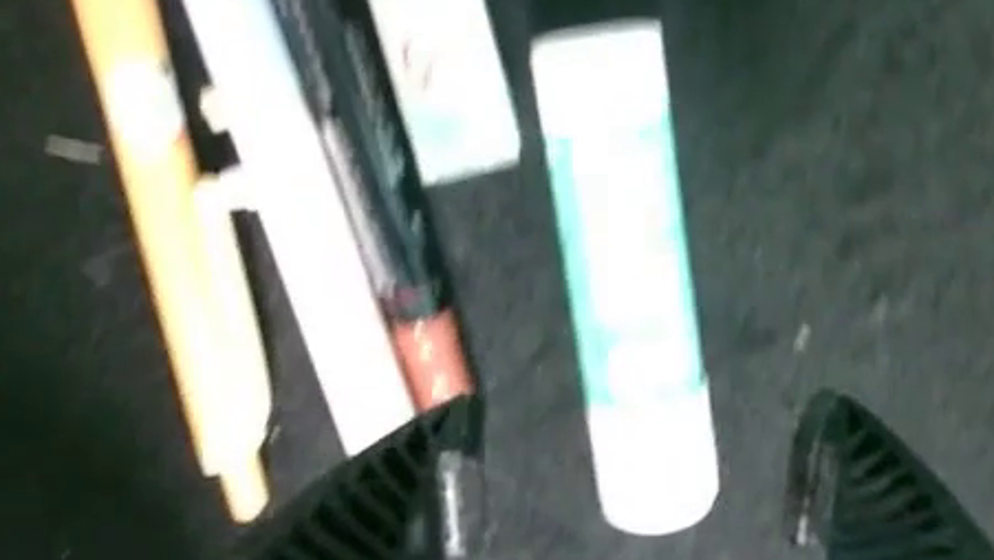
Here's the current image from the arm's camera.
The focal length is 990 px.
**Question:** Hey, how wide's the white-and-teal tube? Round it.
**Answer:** 2 cm.

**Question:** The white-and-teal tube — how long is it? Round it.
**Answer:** 9 cm.

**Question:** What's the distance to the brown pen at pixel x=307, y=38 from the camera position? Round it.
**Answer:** 16 cm.

